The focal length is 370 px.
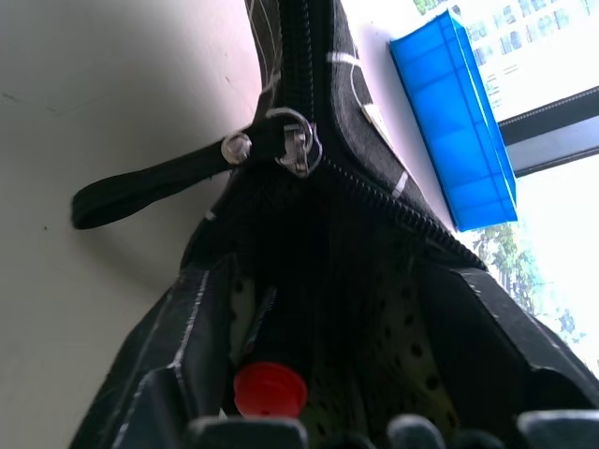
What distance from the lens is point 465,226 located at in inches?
20.75

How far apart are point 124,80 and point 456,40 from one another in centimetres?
44.0

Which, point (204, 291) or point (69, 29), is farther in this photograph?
point (69, 29)

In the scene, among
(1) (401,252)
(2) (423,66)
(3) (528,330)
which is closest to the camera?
(3) (528,330)

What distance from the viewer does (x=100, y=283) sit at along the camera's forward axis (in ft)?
0.336

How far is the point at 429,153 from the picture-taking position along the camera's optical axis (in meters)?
0.513

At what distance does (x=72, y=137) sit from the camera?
109 mm

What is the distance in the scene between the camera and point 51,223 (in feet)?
0.319

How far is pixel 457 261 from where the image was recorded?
0.273 ft

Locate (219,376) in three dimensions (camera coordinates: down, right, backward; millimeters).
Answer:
(33, -17, -80)

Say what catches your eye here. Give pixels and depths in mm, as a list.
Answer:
- red marker [270, 387]: 88 mm

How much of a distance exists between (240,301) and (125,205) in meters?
0.039

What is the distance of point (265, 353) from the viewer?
0.300ft

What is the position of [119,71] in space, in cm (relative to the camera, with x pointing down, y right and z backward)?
(-5.5, -6.2, -12.9)

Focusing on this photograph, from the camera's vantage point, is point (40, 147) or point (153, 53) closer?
point (40, 147)

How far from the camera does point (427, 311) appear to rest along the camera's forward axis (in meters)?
0.086

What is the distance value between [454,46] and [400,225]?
45.5cm
